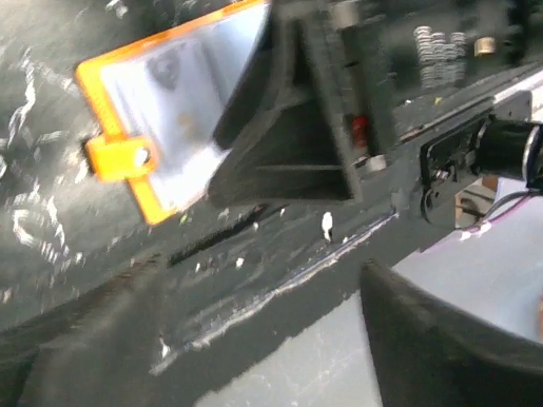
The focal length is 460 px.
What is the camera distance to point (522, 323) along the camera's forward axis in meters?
0.683

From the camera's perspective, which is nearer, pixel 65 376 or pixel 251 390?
pixel 65 376

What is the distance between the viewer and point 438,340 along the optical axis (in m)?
0.082

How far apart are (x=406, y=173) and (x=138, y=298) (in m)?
0.364

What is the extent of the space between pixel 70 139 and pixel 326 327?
10.88 inches

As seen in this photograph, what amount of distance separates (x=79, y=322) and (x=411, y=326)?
0.222 feet

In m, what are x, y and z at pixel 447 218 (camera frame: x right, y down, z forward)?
(0.190, 0.017, 0.494)

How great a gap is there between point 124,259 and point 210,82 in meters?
0.124

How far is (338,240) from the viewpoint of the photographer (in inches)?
15.92

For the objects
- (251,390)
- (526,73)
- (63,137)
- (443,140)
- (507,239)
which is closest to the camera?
(63,137)

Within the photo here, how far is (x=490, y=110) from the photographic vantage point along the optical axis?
1.571 ft

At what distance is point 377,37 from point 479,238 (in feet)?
1.445

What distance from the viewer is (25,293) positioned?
0.258 metres

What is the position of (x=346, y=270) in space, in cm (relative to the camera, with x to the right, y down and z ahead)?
(6.8, 6.1, 41.7)

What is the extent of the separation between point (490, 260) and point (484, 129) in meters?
0.191

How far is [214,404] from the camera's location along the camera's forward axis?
0.360 m

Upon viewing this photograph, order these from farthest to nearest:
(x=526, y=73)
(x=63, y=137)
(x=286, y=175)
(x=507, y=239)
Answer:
(x=507, y=239) → (x=526, y=73) → (x=63, y=137) → (x=286, y=175)

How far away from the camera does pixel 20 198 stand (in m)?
0.245

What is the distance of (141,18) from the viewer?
261 millimetres

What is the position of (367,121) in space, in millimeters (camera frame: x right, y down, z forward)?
(42, -35, 199)

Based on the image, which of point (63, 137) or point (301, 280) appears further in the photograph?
point (301, 280)

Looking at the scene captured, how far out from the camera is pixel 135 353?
11.6cm
